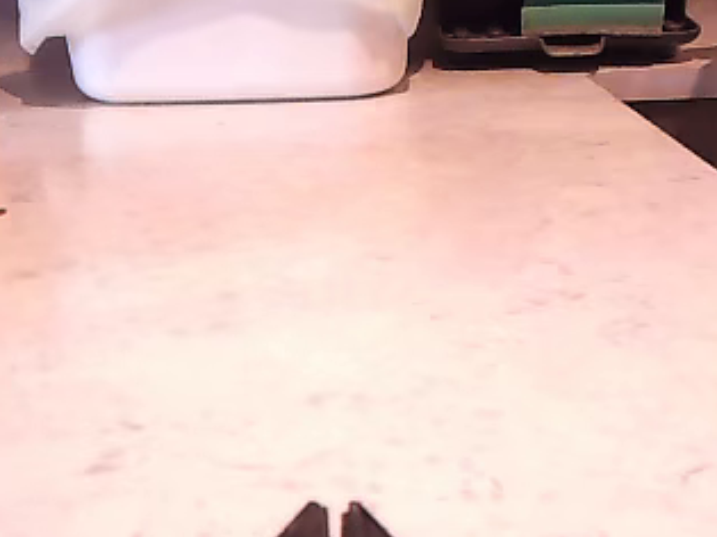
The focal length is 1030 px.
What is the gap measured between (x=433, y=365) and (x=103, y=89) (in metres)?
0.43

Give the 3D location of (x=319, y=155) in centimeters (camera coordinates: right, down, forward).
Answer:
(-2.0, -5.7, 52.3)

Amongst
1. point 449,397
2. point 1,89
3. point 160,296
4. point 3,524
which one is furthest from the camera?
point 1,89

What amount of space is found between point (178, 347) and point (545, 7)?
24.83 inches

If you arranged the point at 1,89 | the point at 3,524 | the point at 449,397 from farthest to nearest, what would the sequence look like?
the point at 1,89, the point at 449,397, the point at 3,524

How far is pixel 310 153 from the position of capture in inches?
20.83

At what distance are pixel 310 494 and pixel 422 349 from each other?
0.270ft

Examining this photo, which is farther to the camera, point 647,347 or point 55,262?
point 55,262

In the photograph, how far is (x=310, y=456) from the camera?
0.23m

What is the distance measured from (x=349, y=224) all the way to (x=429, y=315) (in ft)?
0.34

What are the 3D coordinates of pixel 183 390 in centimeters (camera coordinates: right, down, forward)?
(-4.4, 3.1, 25.8)

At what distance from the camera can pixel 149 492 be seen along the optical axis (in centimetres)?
21.1

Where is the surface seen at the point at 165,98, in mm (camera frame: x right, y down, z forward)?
(-121, -106, 649)

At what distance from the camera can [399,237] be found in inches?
15.24

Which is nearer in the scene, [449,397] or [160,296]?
[449,397]

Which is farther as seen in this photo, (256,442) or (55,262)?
(55,262)

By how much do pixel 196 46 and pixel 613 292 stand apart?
1.252ft

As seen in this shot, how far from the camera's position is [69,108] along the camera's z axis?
2.149ft

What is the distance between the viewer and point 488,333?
0.967 ft

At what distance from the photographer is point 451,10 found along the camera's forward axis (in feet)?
2.86

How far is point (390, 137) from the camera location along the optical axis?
0.57 meters

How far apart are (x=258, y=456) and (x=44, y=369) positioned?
7.6 centimetres

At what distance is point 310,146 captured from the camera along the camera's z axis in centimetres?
54.1
